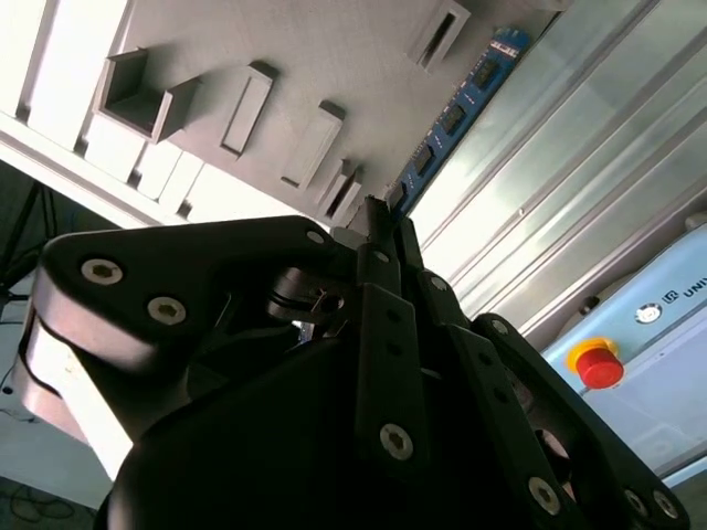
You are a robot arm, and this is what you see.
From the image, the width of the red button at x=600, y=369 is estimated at 2.7 cm.
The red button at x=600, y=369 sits 30.1 cm from the camera.
